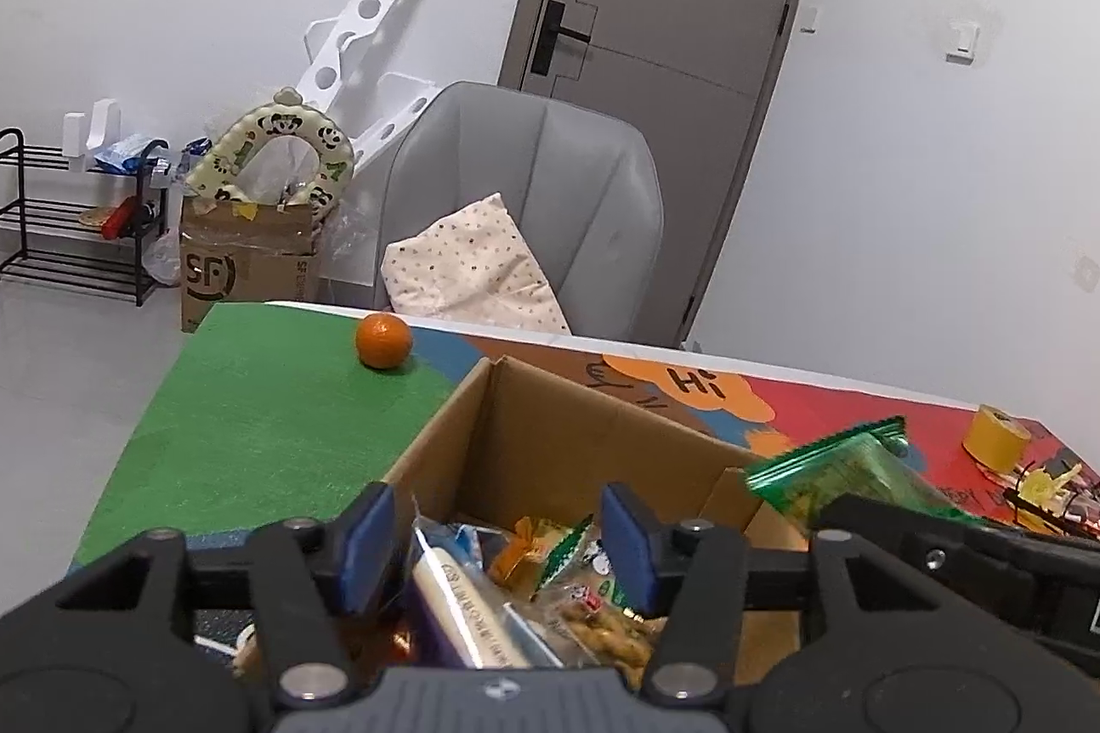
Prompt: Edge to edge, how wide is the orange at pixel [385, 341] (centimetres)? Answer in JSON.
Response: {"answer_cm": 4.2}

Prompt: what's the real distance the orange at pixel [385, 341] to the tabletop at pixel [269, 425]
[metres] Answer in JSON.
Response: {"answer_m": 0.113}

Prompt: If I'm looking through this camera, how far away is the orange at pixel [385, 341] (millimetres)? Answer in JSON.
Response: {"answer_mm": 454}

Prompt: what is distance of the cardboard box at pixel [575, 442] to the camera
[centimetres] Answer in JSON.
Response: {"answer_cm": 30.2}

